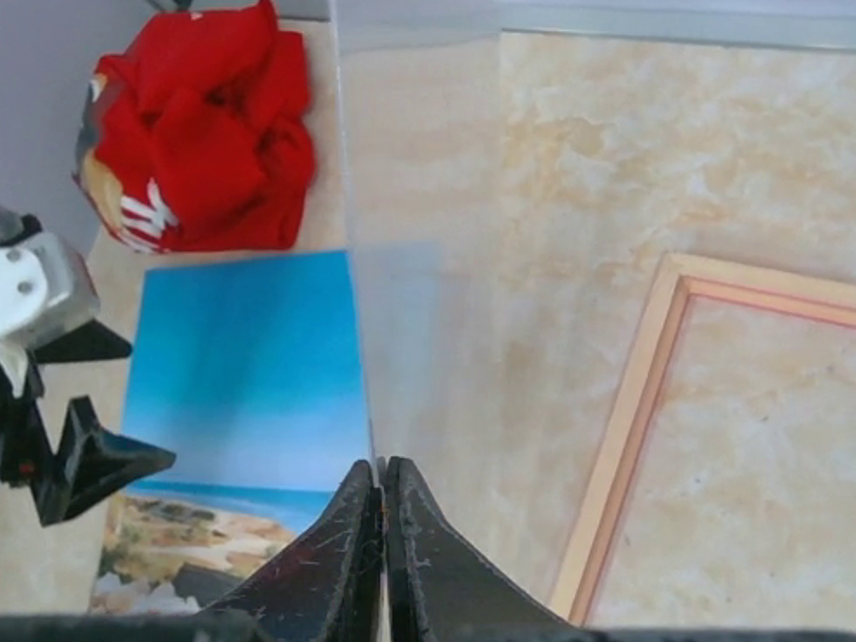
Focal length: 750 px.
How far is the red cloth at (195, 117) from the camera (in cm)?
66.5
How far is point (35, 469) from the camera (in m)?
0.406
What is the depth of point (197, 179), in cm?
59.5
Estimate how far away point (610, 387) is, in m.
0.497
